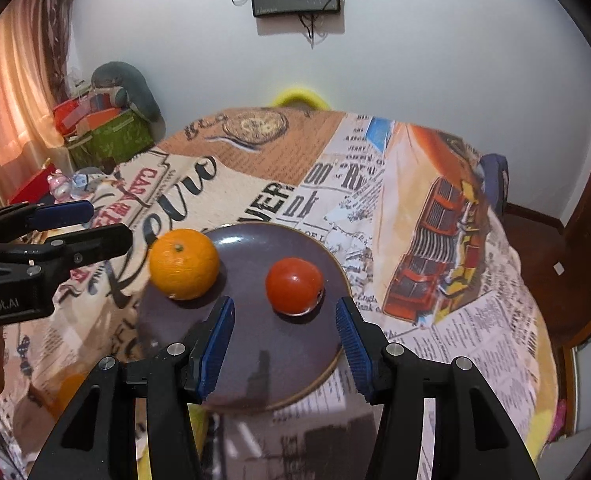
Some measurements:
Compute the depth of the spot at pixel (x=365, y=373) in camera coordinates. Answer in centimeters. Roughly 7.0 centimetres
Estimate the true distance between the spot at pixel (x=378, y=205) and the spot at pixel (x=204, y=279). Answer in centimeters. Roughly 21.9 centimetres
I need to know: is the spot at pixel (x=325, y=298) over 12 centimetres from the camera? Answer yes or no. Yes
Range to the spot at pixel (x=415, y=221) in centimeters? Roughly 27.6 centimetres
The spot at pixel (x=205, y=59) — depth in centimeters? Roughly 97.0 centimetres
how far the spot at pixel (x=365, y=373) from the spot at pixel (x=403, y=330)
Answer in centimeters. Roughly 14.1 centimetres
